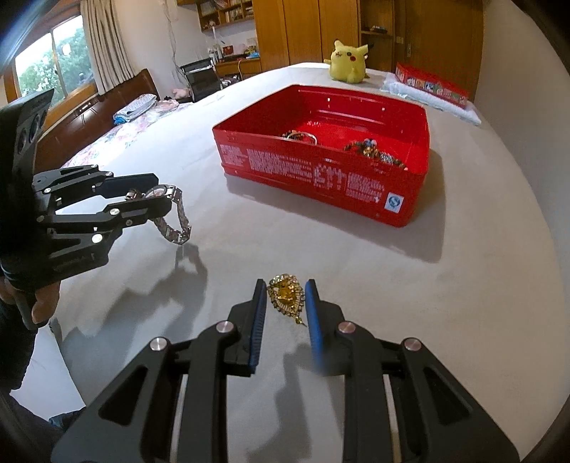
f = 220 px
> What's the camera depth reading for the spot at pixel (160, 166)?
0.327 metres.
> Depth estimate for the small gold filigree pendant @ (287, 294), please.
0.121 metres.
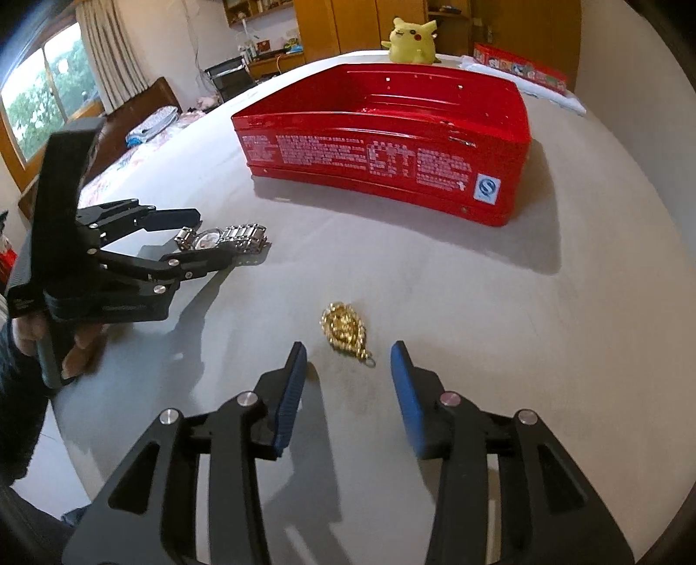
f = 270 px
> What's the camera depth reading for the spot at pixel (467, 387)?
0.112 metres.
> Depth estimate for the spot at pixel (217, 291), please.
0.163 metres.
